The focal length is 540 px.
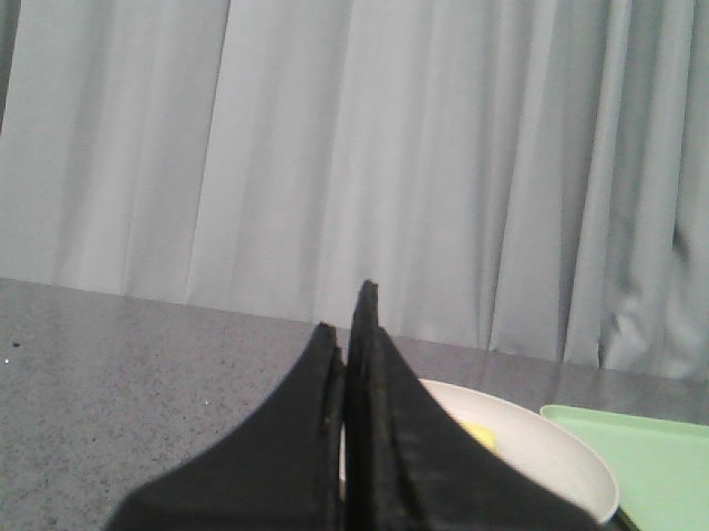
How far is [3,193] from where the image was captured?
0.77 meters

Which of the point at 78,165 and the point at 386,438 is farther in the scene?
the point at 78,165

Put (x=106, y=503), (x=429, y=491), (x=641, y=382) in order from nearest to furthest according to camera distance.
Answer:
1. (x=429, y=491)
2. (x=106, y=503)
3. (x=641, y=382)

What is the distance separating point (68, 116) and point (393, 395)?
0.81 meters

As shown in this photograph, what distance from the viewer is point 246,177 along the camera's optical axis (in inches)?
30.20

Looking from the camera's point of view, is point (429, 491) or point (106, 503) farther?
point (106, 503)

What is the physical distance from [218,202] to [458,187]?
0.34 meters

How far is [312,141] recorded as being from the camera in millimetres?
771

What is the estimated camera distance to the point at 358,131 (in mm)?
774

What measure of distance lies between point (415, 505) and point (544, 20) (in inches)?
31.31

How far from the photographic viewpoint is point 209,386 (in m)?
0.50

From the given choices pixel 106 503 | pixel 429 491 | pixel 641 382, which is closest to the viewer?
pixel 429 491

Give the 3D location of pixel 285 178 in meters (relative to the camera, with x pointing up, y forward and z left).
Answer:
(0.089, 0.772, 0.100)

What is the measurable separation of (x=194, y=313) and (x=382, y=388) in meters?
0.70

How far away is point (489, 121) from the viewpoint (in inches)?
30.71

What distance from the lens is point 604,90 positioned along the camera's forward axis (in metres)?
0.76

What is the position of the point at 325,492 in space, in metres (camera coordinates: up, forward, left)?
(-0.030, 0.065, 0.004)

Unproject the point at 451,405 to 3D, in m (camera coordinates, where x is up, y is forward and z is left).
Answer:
(-0.151, 0.500, -0.088)

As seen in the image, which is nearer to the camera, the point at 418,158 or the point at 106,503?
the point at 106,503

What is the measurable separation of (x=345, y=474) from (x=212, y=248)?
27.46 inches

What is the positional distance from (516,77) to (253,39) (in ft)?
1.22

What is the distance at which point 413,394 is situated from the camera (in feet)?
0.29

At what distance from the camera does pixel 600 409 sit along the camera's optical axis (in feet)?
1.99
